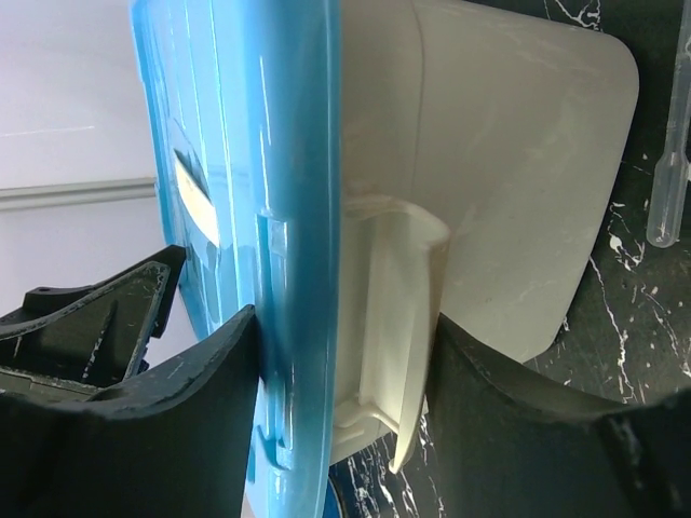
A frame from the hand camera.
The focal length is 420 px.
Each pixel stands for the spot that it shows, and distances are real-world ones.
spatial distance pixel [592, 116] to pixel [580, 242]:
2.5 in.
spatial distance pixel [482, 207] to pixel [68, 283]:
29.7 in.
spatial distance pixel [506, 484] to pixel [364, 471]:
21.0 in.
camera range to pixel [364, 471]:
21.7 in.
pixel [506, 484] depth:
2.8 in.
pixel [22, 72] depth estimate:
16.1 in.
